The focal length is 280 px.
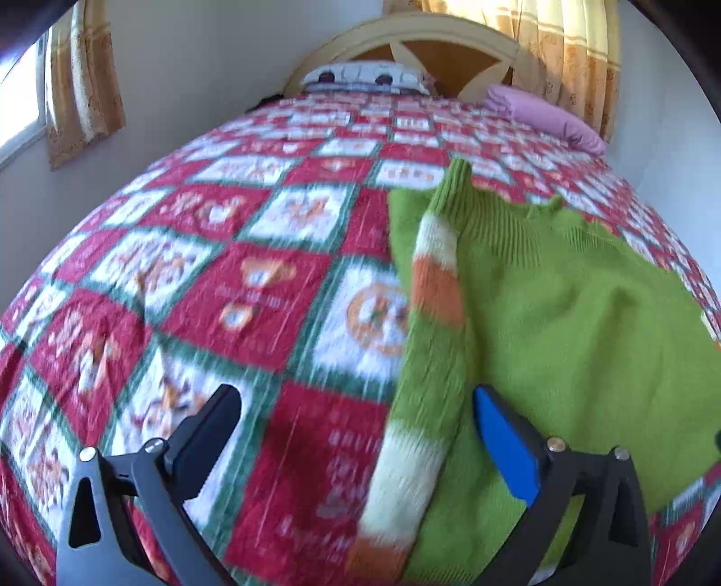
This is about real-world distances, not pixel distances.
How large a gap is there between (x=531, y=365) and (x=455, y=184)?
136 millimetres

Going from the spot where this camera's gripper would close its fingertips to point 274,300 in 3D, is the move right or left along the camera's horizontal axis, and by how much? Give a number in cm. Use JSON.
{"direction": "left", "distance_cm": 4.6}

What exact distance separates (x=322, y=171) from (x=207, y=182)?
14.8cm

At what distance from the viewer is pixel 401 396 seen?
97 mm

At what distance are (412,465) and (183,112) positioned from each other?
5.786 feet

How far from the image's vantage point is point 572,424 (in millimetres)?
88

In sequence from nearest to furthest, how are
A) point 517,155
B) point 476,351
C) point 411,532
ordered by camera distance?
point 411,532
point 476,351
point 517,155

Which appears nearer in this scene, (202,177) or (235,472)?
(235,472)

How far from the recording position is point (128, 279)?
0.172m

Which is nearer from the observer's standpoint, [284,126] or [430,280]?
[430,280]

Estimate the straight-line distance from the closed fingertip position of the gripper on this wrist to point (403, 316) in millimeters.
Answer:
46

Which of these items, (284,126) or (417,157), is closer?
(417,157)

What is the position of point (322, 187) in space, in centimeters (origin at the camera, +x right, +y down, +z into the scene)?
(-2.9, -11.9, 25.5)

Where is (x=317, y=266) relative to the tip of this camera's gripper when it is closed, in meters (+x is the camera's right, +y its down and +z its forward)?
(-0.022, -0.062, 0.049)

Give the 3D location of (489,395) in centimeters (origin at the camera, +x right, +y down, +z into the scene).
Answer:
(5.3, 3.4, 9.3)

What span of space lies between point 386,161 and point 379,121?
12.25 inches

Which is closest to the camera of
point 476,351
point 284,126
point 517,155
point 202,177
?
point 476,351

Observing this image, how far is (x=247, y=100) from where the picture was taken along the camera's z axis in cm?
131.3

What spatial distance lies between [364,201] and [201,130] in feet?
5.482

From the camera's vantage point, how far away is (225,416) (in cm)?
9.1

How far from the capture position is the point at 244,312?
0.505ft

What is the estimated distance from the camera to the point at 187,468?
62mm

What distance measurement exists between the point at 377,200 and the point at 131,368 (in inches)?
9.10

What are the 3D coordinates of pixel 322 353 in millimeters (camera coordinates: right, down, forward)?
(-15, 23, 136)

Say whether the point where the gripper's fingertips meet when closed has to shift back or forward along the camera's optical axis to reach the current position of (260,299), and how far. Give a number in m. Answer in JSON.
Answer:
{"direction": "forward", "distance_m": 0.030}

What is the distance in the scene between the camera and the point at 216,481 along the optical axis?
9.0 cm

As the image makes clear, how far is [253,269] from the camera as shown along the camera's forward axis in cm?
17.9
